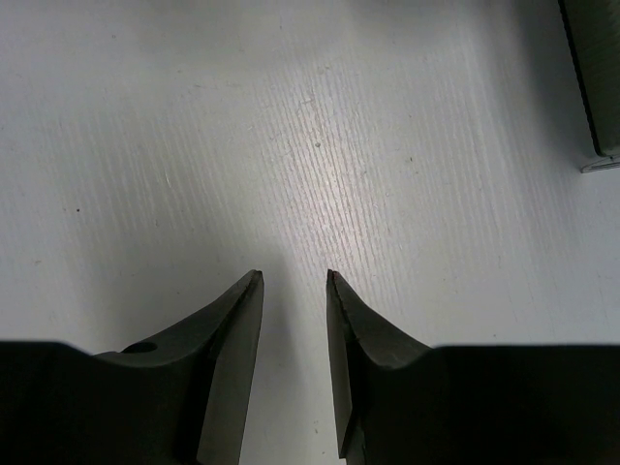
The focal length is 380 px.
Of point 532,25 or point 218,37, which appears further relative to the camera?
point 532,25

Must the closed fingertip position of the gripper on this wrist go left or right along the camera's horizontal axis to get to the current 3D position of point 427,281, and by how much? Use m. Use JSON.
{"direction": "right", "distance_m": 0.074}

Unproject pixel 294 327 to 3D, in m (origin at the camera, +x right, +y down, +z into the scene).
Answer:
(-0.009, 0.050, 0.211)

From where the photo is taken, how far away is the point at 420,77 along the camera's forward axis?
0.706 feet

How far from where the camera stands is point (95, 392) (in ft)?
0.131

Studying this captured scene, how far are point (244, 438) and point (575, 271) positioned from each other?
0.728ft

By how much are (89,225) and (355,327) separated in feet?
0.545

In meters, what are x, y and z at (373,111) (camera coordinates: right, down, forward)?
(0.035, -0.071, 0.212)

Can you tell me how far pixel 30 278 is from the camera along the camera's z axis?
0.193 metres

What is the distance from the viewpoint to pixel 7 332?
0.193 metres

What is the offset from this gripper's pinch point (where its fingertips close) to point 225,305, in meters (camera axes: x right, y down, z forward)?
(-0.017, 0.002, -0.044)

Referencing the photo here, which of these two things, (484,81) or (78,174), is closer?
(78,174)

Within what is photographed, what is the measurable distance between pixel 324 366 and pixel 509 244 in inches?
5.17

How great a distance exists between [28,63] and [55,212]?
0.076 metres

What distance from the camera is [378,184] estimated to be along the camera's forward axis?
0.703 ft

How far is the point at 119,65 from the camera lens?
19.5 cm

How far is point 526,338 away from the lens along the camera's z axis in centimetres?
23.0

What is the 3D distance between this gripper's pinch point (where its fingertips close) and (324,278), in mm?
65

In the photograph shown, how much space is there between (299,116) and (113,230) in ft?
0.380

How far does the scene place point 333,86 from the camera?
0.209 meters

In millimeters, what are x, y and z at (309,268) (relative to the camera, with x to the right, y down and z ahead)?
(0, 17, 211)

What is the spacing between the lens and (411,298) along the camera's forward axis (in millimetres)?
219

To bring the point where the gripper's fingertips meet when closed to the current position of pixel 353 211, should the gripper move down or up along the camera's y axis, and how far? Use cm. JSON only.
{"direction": "up", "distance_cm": 3.1}

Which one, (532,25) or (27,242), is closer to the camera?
(27,242)

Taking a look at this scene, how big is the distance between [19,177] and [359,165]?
6.97 inches
